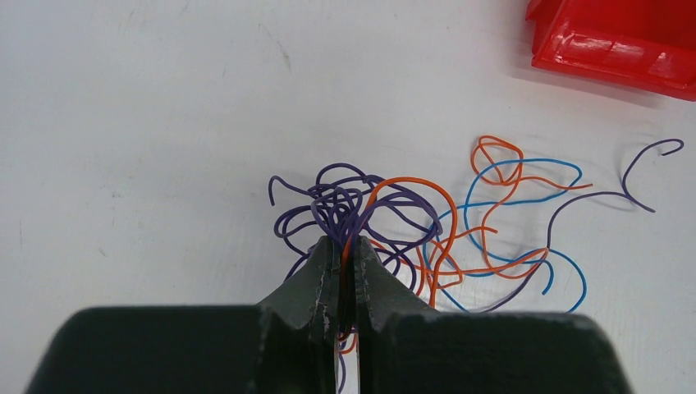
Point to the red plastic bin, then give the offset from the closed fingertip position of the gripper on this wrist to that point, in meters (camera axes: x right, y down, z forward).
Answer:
(615,41), offset (0.171, -0.121, 0.078)

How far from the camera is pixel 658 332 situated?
24.5 centimetres

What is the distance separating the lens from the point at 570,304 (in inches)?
9.65

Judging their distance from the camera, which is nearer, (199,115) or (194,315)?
(194,315)

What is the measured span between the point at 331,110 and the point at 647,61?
8.44 inches

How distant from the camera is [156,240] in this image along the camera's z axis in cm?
24.1

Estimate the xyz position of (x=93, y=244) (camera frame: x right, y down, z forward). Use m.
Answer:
(-0.176, 0.029, 0.239)

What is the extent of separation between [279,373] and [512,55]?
298mm

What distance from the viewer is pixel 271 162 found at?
25.2 cm

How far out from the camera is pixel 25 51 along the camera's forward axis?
0.843ft

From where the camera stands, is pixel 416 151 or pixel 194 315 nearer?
pixel 194 315

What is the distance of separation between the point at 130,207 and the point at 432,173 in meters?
0.211

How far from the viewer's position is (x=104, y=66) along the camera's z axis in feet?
0.845

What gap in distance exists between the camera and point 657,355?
242mm

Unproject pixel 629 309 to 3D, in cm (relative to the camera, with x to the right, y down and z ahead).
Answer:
(19.3, 7.6, 24.6)

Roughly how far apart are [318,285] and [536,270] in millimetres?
209

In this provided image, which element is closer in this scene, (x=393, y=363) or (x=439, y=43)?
(x=393, y=363)

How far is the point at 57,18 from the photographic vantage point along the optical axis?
0.859 feet
